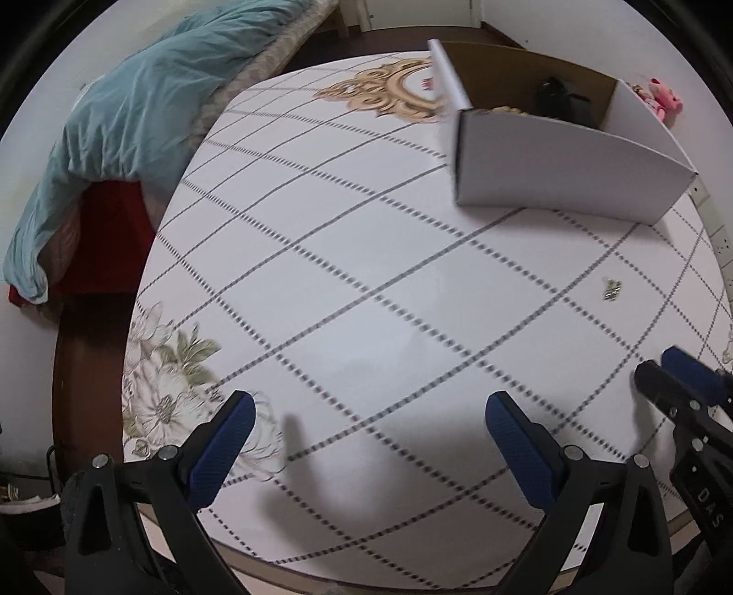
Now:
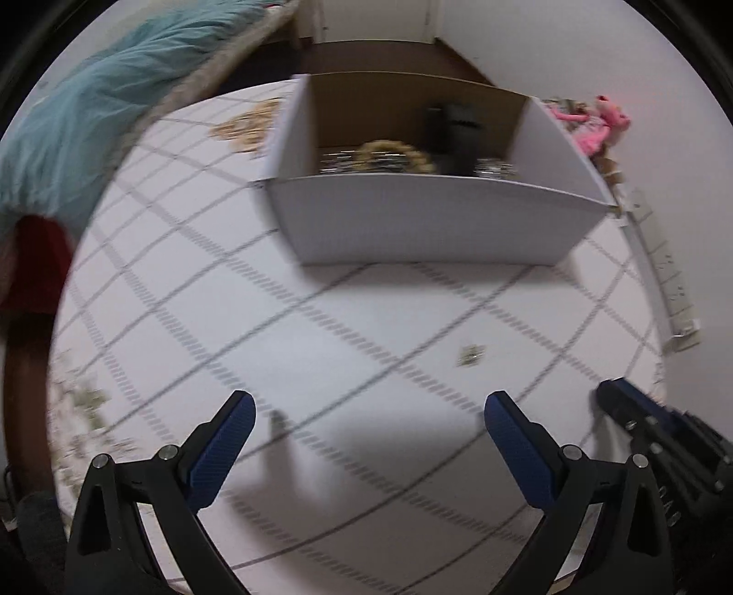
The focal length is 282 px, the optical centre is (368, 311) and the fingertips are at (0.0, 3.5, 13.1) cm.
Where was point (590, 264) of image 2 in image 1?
[676, 229]
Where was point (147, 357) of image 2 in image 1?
[282, 297]
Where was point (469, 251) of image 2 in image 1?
[598, 203]
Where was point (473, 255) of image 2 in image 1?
[600, 207]
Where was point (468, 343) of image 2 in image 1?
[608, 278]
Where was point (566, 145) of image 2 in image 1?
[654, 120]
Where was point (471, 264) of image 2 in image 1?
[597, 217]
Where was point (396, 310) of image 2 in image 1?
[551, 248]
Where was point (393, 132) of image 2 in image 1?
[510, 101]
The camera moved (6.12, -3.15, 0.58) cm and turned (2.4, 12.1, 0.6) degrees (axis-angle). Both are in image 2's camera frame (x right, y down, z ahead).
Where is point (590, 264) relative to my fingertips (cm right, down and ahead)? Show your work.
Match in image 1: (676, 229)
Lens distortion: too large to triangulate
Estimated depth ≈ 17.2 cm
Right of the camera ≈ 17.8 cm
Down from the camera ≈ -3.8 cm
Offset = (right, down, depth) - fingertips = (17.8, -3.8, 17.2) - (0.0, 3.5, 13.1) = (17.8, -7.3, 4.1) cm
Would closing now pinch that exact spot? no
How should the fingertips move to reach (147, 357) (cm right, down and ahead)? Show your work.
Match in image 1: (282, 297)
Lens distortion: too large to triangulate
Estimated depth ≈ 14.0 cm
Right of the camera ≈ -14.4 cm
Down from the camera ≈ 3.0 cm
Offset = (right, down, depth) - fingertips = (-14.4, 3.0, 14.0) - (0.0, 3.5, 13.1) = (-14.4, -0.5, 0.9) cm
Would closing now pinch that exact spot? no
